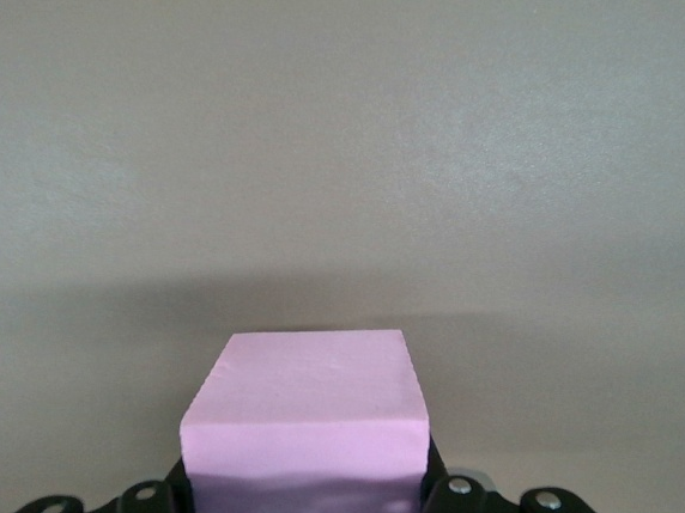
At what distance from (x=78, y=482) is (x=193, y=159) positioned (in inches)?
7.42

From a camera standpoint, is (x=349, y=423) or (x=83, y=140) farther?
(x=83, y=140)

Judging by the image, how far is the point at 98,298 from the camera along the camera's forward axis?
0.242 metres

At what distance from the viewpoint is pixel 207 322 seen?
9.47 inches

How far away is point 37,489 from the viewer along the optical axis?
253 millimetres

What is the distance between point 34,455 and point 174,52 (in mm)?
228

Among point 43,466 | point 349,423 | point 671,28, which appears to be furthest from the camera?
point 43,466

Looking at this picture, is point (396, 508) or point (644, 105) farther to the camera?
point (644, 105)

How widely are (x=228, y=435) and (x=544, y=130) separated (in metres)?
0.199

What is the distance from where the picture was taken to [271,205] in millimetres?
234

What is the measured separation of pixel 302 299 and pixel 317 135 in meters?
0.082

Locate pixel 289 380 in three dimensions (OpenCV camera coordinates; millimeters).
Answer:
(-15, 35, 130)

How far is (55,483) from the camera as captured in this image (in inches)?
9.93

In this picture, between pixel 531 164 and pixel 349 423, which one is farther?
pixel 531 164

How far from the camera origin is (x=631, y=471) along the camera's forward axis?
23.7 centimetres

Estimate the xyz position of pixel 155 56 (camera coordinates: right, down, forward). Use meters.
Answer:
(-0.092, -0.098, 0.230)

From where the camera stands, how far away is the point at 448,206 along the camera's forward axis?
23.0 cm

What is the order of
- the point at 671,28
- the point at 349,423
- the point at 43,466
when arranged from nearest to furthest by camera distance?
the point at 349,423 → the point at 671,28 → the point at 43,466

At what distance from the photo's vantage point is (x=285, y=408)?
116 mm

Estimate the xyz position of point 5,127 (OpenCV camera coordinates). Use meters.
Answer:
(-0.171, -0.065, 0.236)

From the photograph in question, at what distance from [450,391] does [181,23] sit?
0.228m

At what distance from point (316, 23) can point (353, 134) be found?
0.056 meters

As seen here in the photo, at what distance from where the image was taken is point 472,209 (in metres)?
0.229
